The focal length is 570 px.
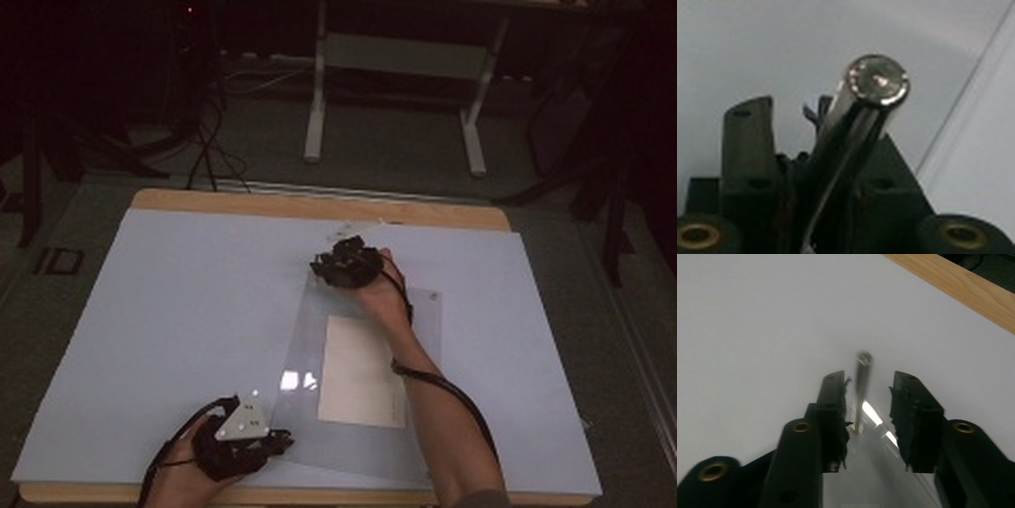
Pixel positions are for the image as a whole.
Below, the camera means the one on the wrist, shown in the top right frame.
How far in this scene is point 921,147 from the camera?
138mm

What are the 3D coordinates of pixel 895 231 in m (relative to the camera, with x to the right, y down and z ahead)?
(0.006, 0.014, 0.080)

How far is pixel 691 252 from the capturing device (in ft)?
0.219

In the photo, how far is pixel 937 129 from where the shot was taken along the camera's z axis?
0.141 m

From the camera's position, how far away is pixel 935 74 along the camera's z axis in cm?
15.0

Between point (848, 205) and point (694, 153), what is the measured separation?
5.3cm

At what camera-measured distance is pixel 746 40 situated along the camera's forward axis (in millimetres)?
142

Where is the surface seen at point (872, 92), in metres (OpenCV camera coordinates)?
(0.003, -0.004, 0.069)

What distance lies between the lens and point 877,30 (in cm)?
15.3

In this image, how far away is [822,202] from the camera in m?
0.084

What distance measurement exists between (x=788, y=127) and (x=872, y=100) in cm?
5.2

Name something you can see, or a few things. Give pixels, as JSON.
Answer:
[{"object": "thin dark rod", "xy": [856, 134]}]

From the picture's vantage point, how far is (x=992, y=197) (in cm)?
13.6

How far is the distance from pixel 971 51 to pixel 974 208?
0.044 meters
